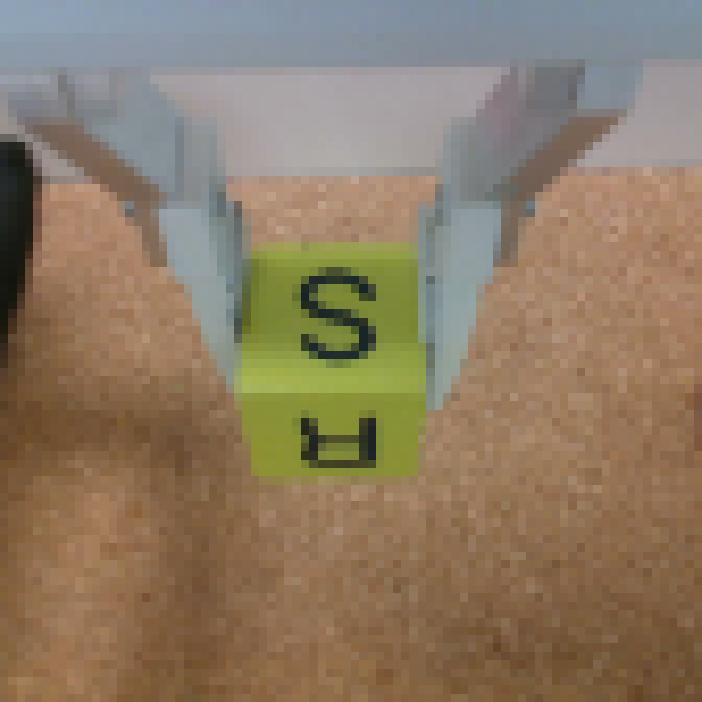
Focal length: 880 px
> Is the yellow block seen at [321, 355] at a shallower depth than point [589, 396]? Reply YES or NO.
YES.
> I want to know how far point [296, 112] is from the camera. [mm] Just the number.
456
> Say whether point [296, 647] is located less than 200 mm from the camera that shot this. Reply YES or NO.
NO.
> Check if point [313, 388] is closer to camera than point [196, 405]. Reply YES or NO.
YES.
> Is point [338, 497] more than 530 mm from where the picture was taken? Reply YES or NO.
NO.
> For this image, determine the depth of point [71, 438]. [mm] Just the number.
376
